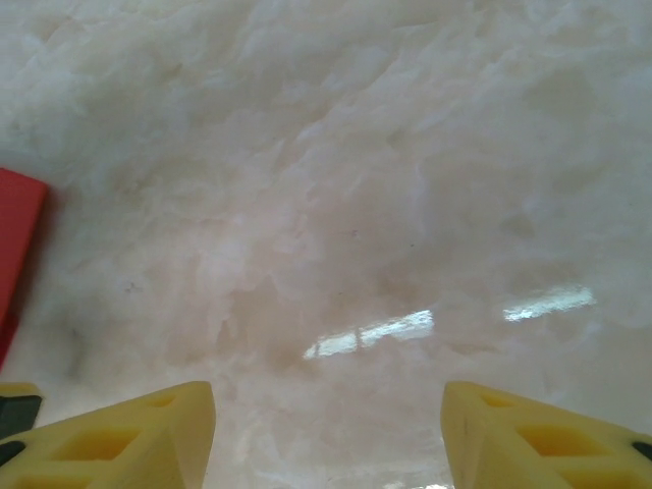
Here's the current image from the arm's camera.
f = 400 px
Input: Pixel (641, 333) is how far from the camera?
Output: approximately 17.2 centimeters
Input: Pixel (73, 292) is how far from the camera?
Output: approximately 26.3 centimeters
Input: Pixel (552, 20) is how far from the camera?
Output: approximately 20.4 centimeters
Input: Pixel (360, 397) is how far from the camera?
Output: approximately 20.1 centimeters
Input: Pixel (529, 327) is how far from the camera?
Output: approximately 18.5 centimeters
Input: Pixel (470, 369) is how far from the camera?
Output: approximately 18.9 centimeters
